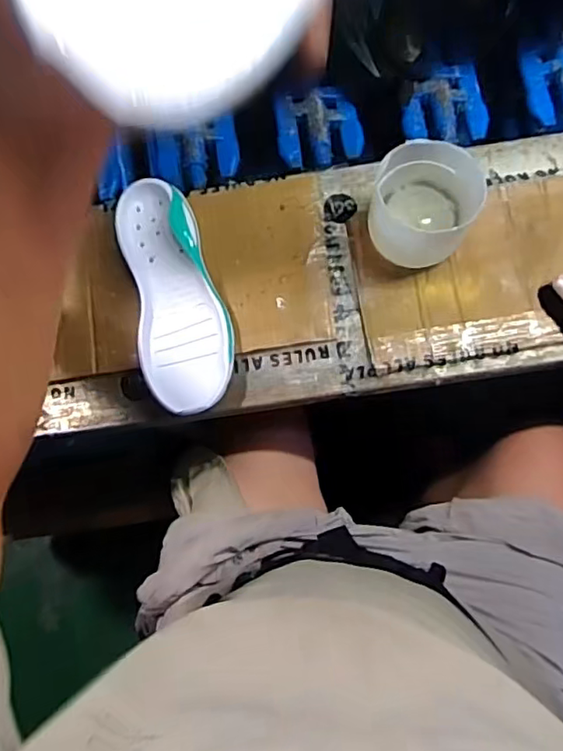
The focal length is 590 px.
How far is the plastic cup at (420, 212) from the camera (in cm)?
54.7
